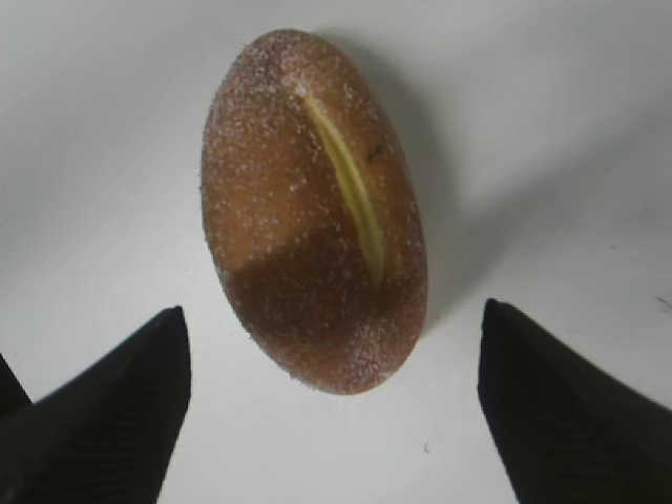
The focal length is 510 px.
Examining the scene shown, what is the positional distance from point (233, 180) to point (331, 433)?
0.115 m

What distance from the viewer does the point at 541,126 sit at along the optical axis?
179mm

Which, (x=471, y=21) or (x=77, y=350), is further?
(x=77, y=350)

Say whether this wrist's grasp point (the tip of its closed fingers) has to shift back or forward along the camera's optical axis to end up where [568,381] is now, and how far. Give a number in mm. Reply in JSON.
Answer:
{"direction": "back", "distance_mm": 36}

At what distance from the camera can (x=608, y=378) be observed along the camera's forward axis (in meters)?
0.087

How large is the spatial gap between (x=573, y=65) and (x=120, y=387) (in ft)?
0.549

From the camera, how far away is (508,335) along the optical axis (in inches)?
4.03

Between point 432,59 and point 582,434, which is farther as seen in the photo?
point 432,59

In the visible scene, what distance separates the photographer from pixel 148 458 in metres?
0.097

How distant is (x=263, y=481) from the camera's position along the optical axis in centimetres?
21.3

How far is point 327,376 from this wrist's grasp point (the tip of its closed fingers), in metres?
0.032

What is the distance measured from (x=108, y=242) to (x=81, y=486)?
0.523ft

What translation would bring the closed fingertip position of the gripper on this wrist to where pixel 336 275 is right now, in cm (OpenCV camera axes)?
(0.1, -1.4, 1.3)

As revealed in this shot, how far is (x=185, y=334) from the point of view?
0.385ft

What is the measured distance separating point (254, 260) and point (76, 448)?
0.245 feet

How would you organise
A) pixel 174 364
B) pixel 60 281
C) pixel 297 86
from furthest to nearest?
pixel 60 281
pixel 297 86
pixel 174 364

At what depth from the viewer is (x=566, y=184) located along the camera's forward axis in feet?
0.587

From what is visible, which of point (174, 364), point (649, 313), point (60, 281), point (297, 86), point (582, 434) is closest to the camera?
point (582, 434)

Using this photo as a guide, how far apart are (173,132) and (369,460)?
0.493 ft

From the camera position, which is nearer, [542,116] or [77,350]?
[542,116]

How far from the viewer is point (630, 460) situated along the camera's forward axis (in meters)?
0.064

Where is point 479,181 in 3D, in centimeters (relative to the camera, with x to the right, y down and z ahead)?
(5.0, -1.8, 18.4)

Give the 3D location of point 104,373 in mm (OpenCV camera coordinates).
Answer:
(-40, 24, 88)

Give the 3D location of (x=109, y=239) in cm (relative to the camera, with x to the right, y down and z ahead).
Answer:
(-9.5, 0.3, 21.5)

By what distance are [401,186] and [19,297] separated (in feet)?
0.606

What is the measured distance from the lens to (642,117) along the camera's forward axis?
6.79 inches

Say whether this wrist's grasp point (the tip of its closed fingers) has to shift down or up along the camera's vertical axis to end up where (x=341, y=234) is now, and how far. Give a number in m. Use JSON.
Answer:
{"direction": "up", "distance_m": 0.025}
